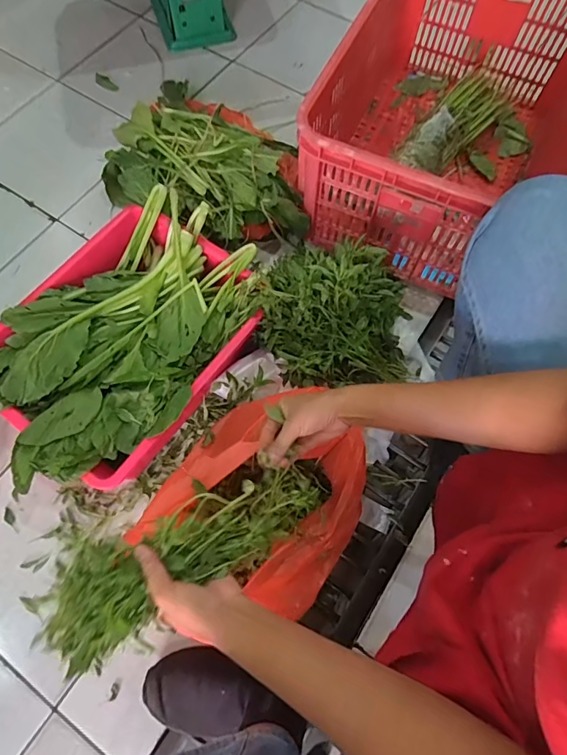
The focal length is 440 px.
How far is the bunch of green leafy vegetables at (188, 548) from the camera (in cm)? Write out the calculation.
Endpoints: (38, 639), (317, 466)
Physical span ≈ 33.2 cm
Span in pixels = √((317 - 38)² + (639 - 466)²) = 328 px
Distance = focal length · physical span / span in pixels = 440 · 33.2 / 328 = 44.5 cm
